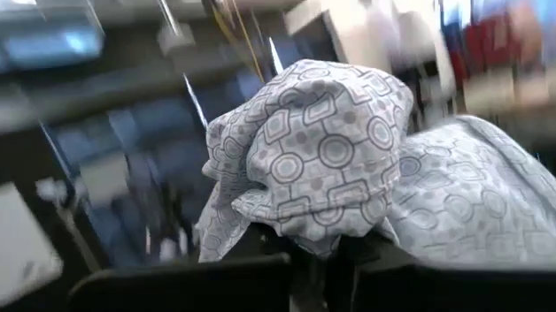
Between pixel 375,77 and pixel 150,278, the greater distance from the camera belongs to pixel 375,77.
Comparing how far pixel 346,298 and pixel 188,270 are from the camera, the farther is pixel 346,298.
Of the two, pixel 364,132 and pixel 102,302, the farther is pixel 364,132.
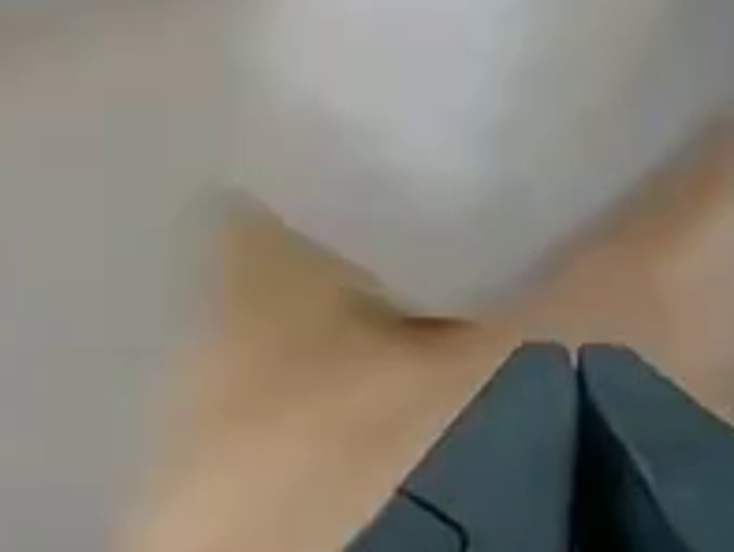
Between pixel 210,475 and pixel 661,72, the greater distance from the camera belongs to pixel 661,72.
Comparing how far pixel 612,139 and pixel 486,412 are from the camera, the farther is pixel 612,139.
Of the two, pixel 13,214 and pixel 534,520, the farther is pixel 13,214.
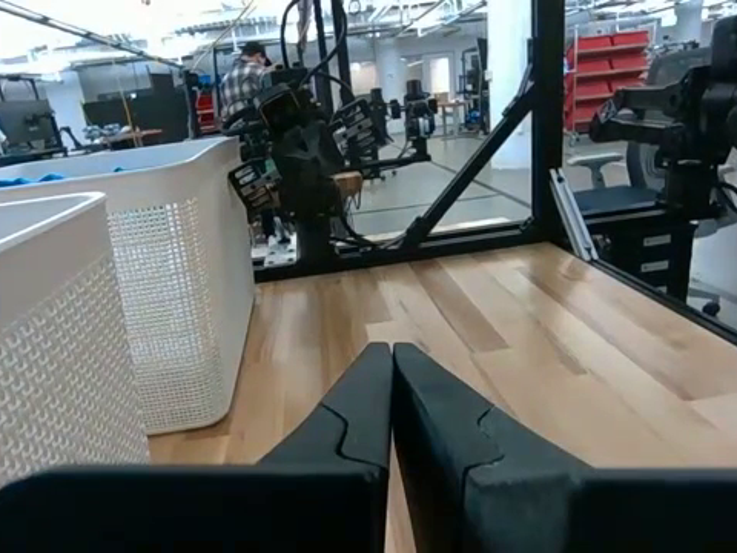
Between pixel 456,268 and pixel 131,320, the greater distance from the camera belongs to pixel 456,268.
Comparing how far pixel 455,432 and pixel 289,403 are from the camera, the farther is pixel 289,403.
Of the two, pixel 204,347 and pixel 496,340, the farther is pixel 496,340.
